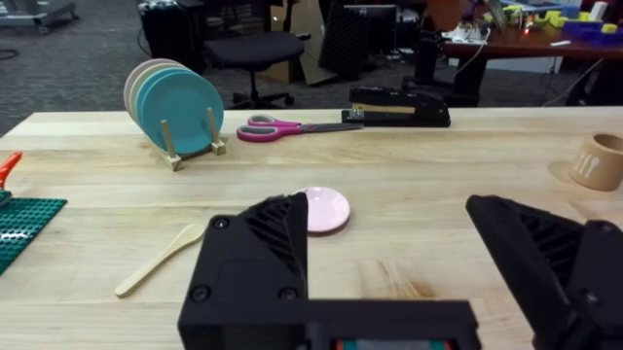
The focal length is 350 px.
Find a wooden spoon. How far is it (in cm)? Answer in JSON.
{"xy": [191, 233], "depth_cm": 40.3}
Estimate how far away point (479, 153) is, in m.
0.539
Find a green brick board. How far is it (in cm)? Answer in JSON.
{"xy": [26, 213], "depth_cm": 42.7}
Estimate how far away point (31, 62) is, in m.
3.223
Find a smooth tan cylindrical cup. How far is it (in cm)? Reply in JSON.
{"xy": [596, 170], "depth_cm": 45.6}
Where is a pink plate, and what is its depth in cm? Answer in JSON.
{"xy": [329, 207], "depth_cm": 43.1}
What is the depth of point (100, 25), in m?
4.271
